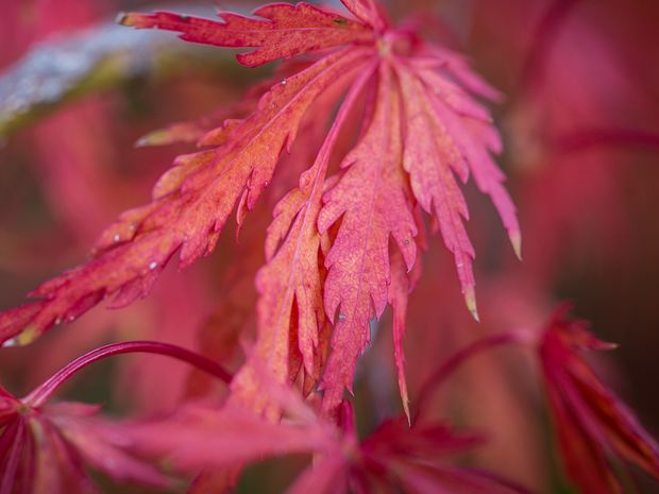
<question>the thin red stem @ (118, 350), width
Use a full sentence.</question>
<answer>Width-wise, the thin red stem @ (118, 350) comes in at 0.1 cm.</answer>
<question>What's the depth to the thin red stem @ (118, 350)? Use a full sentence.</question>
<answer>The camera sees the thin red stem @ (118, 350) at a depth of 10.2 cm.</answer>
